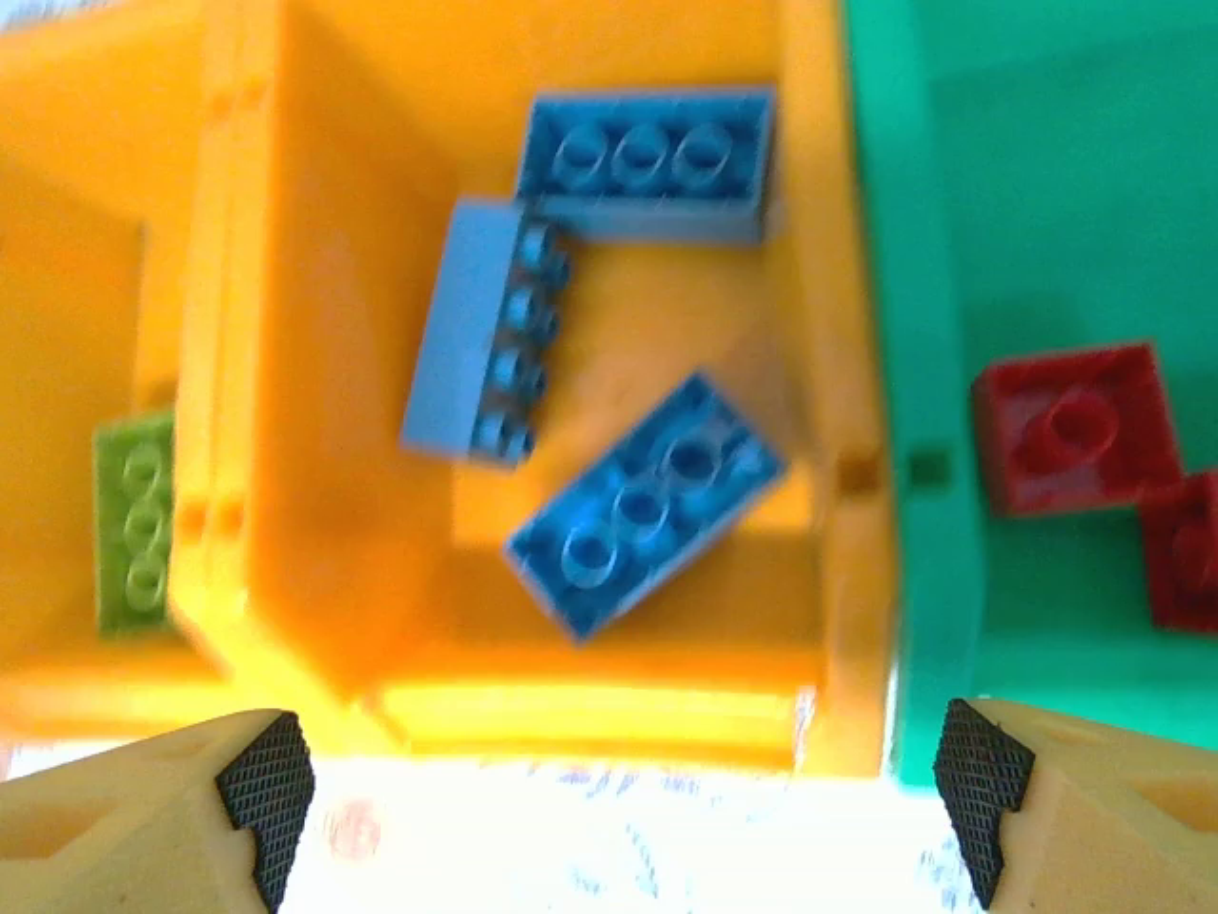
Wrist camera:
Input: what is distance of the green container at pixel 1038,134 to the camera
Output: About 181 mm
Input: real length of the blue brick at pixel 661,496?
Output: About 62 mm
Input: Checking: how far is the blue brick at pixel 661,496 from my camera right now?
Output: About 172 mm
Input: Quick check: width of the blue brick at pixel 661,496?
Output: About 32 mm
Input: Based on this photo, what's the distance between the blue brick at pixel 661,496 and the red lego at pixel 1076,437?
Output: About 88 mm
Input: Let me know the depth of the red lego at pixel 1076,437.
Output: About 151 mm
